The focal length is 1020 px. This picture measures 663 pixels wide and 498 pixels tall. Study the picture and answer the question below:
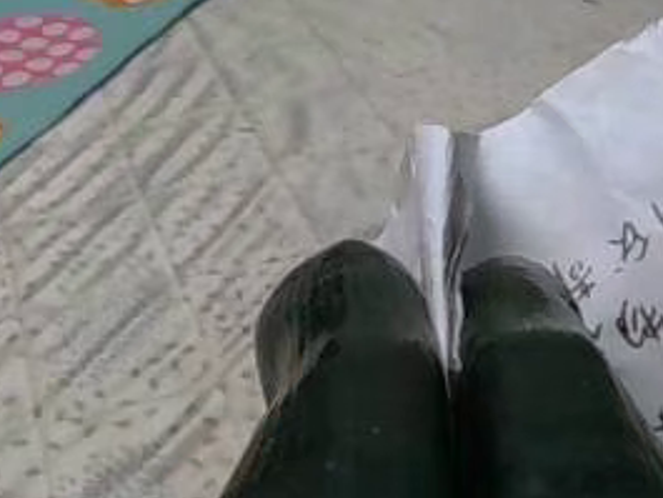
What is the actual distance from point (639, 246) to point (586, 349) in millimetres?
39

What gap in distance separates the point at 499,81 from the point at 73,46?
0.350 meters

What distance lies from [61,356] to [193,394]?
8.3 centimetres

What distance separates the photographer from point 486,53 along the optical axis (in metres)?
0.822

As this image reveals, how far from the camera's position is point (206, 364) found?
0.560 m

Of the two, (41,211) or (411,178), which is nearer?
(411,178)

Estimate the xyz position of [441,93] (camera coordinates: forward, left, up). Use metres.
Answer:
(0.776, -0.084, 0.117)

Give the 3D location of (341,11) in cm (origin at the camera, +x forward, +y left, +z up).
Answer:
(88.0, -0.8, 20.5)

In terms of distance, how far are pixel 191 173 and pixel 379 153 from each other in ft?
0.431

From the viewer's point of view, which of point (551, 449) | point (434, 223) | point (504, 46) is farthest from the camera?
point (504, 46)

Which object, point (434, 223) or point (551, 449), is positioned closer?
point (551, 449)

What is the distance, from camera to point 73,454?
1.684 feet

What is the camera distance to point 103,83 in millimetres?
800

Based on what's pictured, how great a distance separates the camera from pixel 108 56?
2.731ft

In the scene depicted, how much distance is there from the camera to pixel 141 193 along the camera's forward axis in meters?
0.685

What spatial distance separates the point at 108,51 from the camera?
2.754 feet

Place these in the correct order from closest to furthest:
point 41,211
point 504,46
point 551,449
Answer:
point 551,449 < point 41,211 < point 504,46

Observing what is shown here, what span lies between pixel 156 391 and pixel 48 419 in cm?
5.7

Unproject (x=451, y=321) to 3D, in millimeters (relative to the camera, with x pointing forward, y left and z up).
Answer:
(91, -11, -7)

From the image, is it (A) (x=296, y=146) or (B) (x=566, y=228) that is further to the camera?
(A) (x=296, y=146)

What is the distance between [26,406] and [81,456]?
0.050 meters

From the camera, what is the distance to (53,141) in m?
0.737

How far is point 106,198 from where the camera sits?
0.681 m
